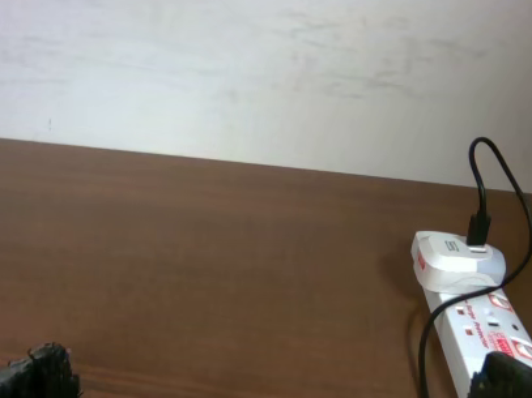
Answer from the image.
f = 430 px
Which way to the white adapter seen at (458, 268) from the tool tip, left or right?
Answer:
Right.
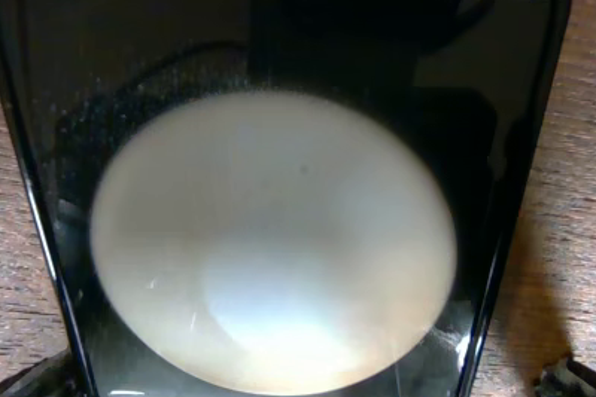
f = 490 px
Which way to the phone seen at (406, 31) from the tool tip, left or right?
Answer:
Right.
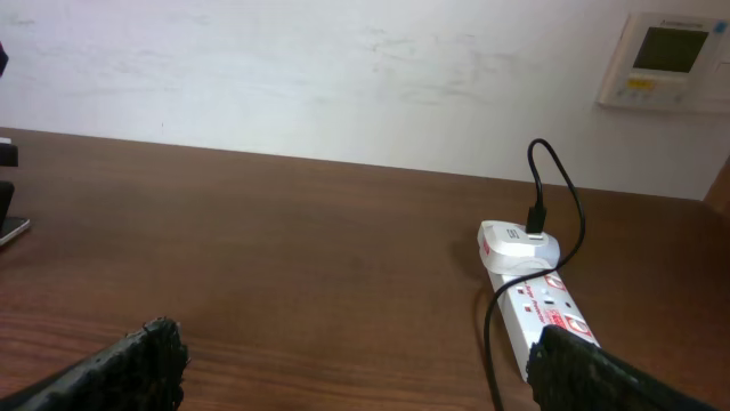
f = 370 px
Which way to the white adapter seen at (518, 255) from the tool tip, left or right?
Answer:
Right.
